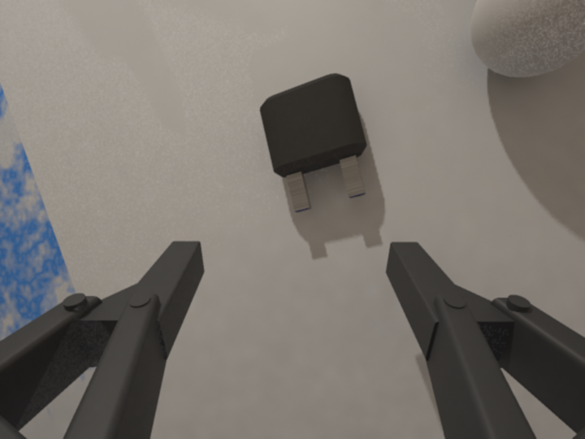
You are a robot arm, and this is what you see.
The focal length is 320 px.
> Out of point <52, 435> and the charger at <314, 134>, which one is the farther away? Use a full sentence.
In terms of distance to the camera, between point <52, 435> and the charger at <314, 134> the larger belongs to point <52, 435>.
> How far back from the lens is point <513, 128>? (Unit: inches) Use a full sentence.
Along the camera's viewing axis, point <513, 128> is 4.5 in out.
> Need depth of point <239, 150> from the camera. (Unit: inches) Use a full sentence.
The distance from the camera to point <239, 150> is 5.7 in.
